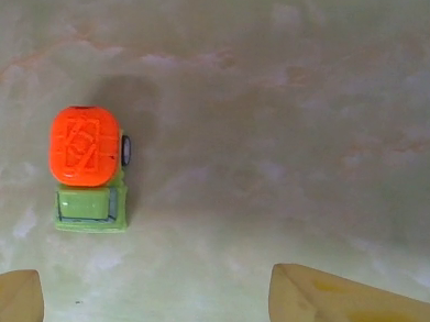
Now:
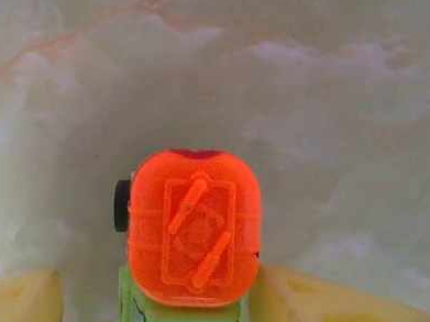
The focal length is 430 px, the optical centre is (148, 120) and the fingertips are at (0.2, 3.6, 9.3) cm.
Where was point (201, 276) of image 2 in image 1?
[81, 166]
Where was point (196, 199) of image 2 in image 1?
[78, 128]
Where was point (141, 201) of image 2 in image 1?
[54, 131]
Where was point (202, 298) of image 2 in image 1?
[82, 178]
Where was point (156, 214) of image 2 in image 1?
[61, 137]
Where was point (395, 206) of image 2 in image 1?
[223, 149]
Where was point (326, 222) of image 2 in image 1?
[182, 160]
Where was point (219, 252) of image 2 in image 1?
[89, 154]
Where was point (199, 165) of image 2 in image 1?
[82, 112]
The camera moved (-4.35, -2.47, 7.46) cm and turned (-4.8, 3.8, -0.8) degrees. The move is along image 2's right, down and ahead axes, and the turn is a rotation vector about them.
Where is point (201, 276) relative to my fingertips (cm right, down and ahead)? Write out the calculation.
Match in image 1: (81, 166)
Lens distortion: small
Corrected for the turn = (81, 166) rotated by (4.8, -3.8, 0.8) degrees = (51, 129)
Shift in x = 51 - 201 = -150 px
Pixels from centre = 51 - 148 = -97 px
Depth = (focal length · move right - pixels from centre · move ahead) / shift = (430 · (-4.35) - (-97) · 7.46) / (-150) = (-1870.5 - (-723.62)) / (-150) = -1146.88 / (-150) = 7.6 cm
Right of the camera = (x - centre x) · depth / focal length = (201 - 148) · 7.6 / 430 = 0.9 cm
Down from the camera = (y - centre y) · depth / focal length = (276 - 120) · 7.6 / 430 = 2.8 cm
From the fingertips = (right, down, depth) - fingertips = (0.9, 2.8, 7.6) - (0.2, 3.6, 9.3) = (0.7, -0.8, -1.7) cm
Would the fingertips close on that exact spot? maybe
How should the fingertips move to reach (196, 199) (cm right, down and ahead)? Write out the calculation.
Match in image 1: (78, 128)
Lens distortion: small
Corrected for the turn = (78, 128) rotated by (4.8, -3.8, 0.8) degrees = (48, 91)
Shift in x = 48 - 196 = -148 px
Pixels from centre = 48 - 148 = -100 px
Depth = (focal length · move right - pixels from centre · move ahead) / shift = (430 · (-4.35) - (-100) · 7.46) / (-148) = (-1870.5 - (-746)) / (-148) = -1124.5 / (-148) = 7.6 cm
Right of the camera = (x - centre x) · depth / focal length = (196 - 148) · 7.6 / 430 = 0.8 cm
Down from the camera = (y - centre y) · depth / focal length = (199 - 120) · 7.6 / 430 = 1.4 cm
From the fingertips = (right, down, depth) - fingertips = (0.8, 1.4, 7.6) - (0.2, 3.6, 9.3) = (0.6, -2.2, -1.7) cm
Would the fingertips close on that exact spot? no
